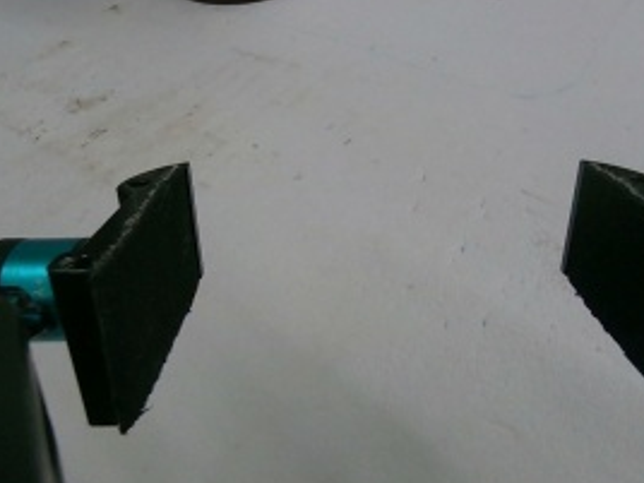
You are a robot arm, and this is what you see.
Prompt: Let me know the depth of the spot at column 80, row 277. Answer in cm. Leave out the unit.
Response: 7.0

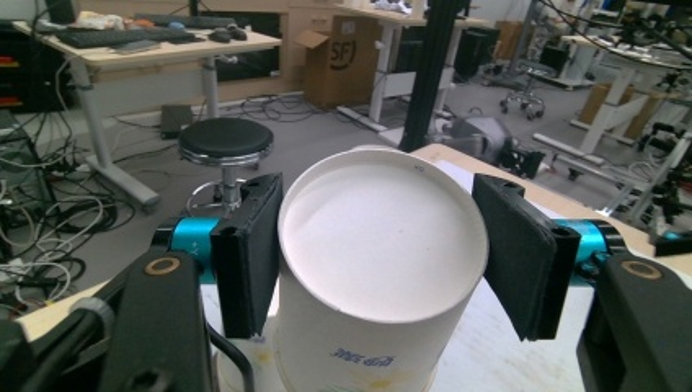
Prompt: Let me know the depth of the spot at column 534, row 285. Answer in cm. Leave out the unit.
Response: 7.2

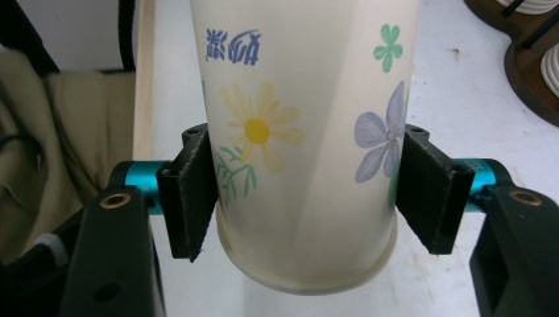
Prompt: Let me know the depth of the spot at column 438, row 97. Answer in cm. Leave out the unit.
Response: 23.2

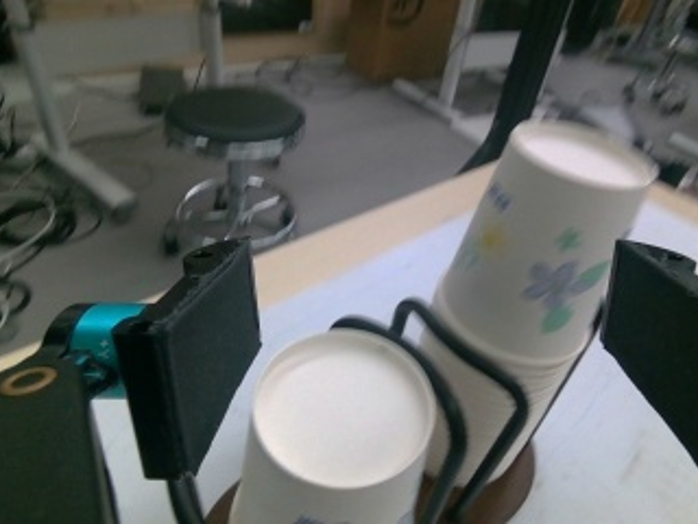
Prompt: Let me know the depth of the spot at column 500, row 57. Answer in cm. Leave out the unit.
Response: 218.9

